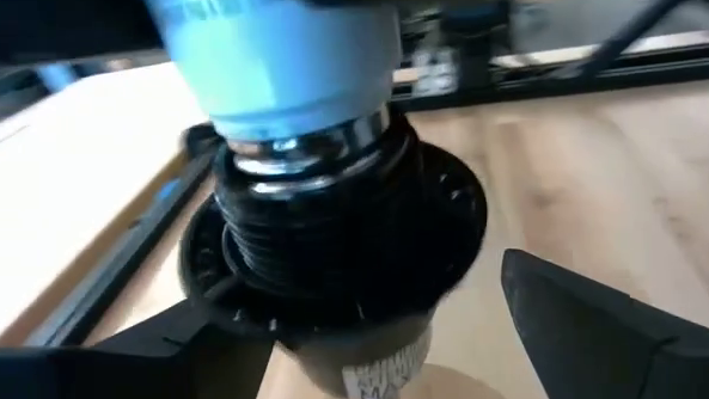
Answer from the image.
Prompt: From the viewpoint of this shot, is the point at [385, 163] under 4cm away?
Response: No.

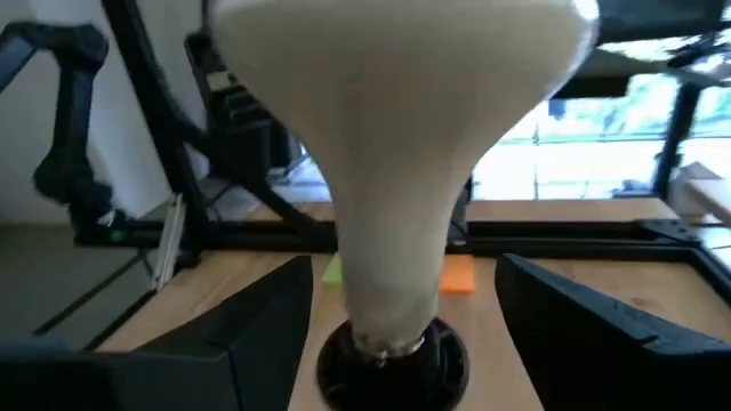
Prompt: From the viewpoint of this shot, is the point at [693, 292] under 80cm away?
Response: Yes.

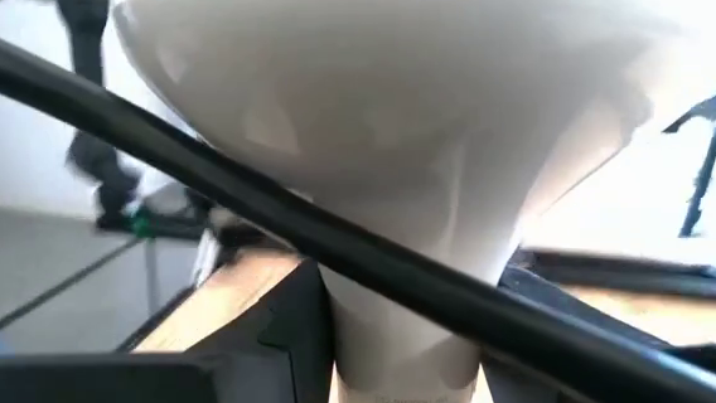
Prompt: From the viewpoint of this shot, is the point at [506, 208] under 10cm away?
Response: Yes.

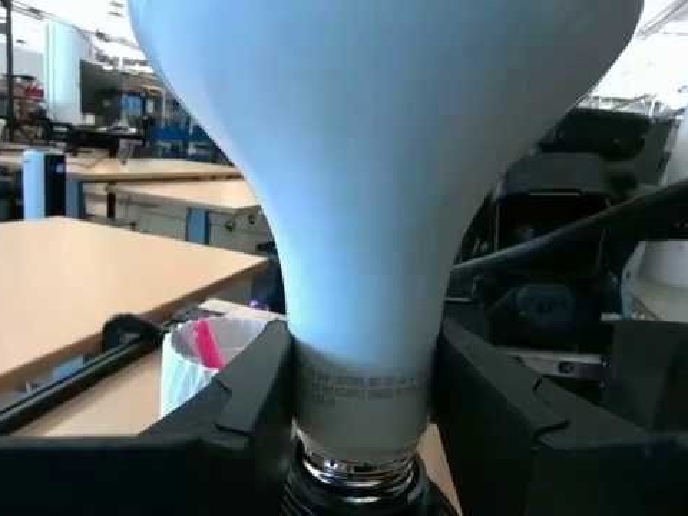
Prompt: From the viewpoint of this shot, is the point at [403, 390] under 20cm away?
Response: Yes.

